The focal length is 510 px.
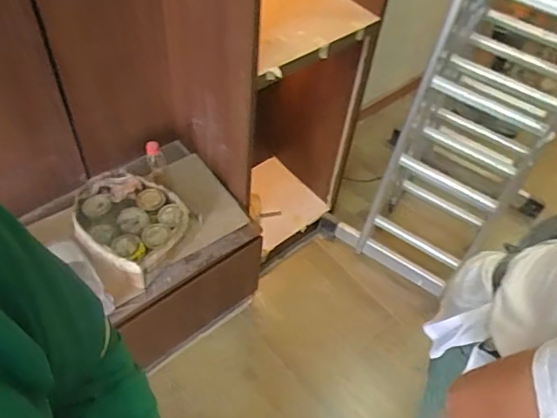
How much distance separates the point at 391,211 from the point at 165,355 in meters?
1.03

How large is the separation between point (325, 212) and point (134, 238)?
84.4 cm

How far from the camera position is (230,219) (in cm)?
143.6

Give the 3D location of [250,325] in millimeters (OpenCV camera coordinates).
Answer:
(-95, 389, 1717)

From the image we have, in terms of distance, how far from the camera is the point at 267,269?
5.974 feet

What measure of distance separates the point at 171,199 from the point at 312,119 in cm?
64.2

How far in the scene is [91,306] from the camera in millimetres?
407

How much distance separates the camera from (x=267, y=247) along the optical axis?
183.4 cm

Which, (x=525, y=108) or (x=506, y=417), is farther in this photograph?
(x=525, y=108)

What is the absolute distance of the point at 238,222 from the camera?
4.707 feet

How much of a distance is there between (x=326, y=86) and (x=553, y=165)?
145.1 cm

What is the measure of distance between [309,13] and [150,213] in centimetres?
66.6

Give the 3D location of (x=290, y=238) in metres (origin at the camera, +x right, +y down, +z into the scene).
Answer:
(0.042, 0.105, 1.857)

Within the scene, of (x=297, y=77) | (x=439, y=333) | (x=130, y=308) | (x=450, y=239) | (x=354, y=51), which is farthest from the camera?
(x=450, y=239)

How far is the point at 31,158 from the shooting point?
4.810 ft

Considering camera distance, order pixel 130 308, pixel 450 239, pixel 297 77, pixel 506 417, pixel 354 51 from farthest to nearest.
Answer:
pixel 450 239 → pixel 297 77 → pixel 354 51 → pixel 130 308 → pixel 506 417

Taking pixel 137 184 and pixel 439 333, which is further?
pixel 137 184

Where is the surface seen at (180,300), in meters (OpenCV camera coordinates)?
(-0.258, 0.240, 1.353)

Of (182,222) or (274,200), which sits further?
(274,200)

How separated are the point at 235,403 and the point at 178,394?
17.6 cm

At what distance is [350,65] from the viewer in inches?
58.86

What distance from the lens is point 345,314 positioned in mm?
1768

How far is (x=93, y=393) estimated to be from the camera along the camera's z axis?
0.41 meters
